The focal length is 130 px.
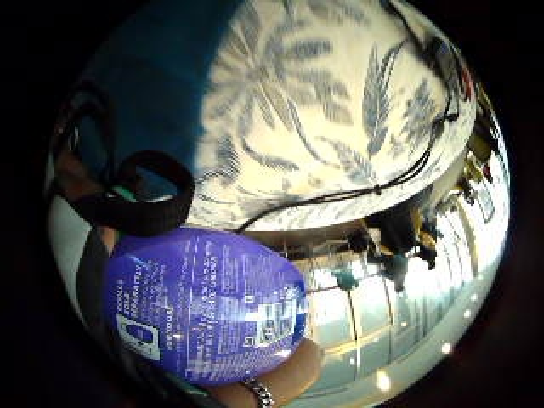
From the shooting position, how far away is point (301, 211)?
18.3 cm

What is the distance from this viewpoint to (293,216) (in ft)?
0.626

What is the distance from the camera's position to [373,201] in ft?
0.599

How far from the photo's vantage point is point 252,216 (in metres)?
0.180

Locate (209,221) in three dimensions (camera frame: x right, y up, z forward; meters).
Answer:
(-0.103, -0.039, 0.184)

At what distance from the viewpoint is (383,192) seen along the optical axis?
16.7cm

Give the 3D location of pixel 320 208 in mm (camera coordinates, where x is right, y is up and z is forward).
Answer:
(65, -17, 181)

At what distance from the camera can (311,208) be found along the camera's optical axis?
17.9cm

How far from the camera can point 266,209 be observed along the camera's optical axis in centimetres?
17.0

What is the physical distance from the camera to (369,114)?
80 mm

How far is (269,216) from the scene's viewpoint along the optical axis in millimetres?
184

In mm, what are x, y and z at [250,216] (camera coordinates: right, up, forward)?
(-36, -29, 179)
